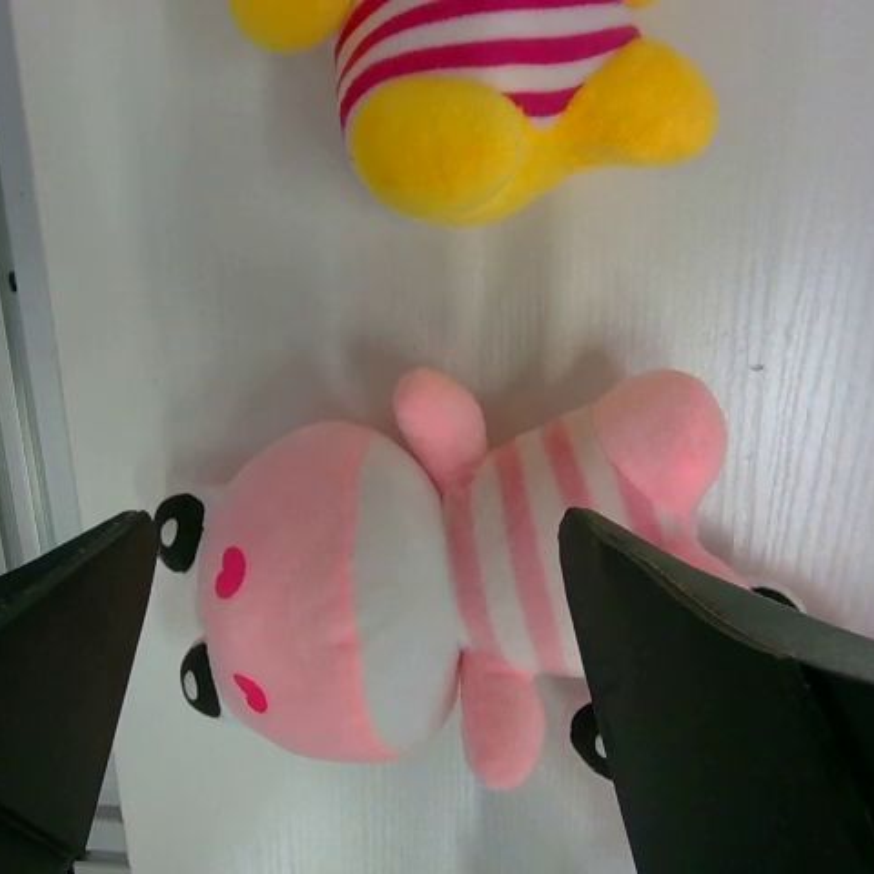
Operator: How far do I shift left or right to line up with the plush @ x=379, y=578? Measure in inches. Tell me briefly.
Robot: Looks like 0.3 inches to the right.
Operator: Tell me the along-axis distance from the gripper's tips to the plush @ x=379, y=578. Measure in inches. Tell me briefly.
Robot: 0.9 inches along the approach axis.
